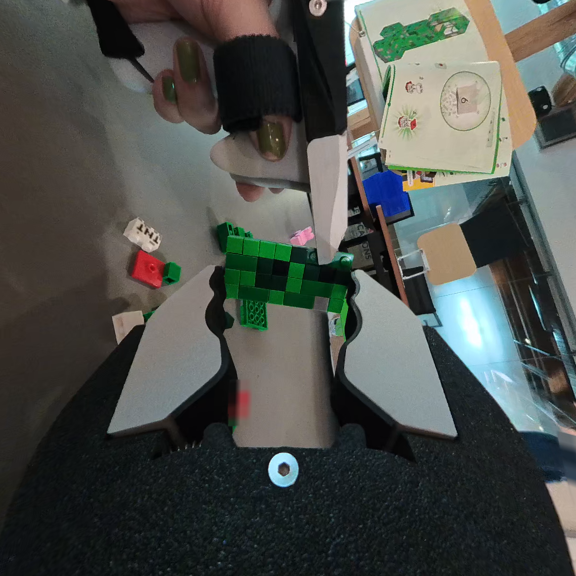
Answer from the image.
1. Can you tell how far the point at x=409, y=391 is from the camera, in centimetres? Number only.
6.8
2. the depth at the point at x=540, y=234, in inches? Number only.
120.5
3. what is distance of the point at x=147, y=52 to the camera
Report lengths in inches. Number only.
4.7
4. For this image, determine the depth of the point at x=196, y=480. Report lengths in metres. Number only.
0.047
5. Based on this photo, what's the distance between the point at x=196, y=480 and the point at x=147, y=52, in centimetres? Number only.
16.8
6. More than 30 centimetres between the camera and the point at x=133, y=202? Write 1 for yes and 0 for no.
0
